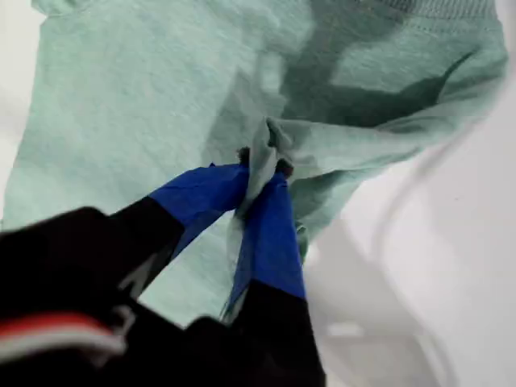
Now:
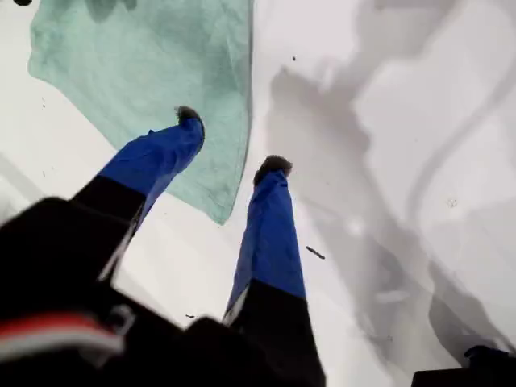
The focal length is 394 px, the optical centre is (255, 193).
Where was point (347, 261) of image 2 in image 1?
out of view
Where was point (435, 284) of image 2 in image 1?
out of view
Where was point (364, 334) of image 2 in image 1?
out of view
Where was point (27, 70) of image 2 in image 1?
out of view
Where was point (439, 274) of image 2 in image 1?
out of view
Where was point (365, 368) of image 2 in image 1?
out of view
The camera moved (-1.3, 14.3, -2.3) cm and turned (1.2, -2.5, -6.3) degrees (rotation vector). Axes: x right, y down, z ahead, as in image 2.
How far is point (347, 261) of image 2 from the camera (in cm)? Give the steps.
Match in image 1: out of view, so can't triangulate
Estimated depth ~ 27.9 cm
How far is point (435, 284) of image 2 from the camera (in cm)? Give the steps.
Match in image 1: out of view, so can't triangulate
Estimated depth ~ 25.1 cm
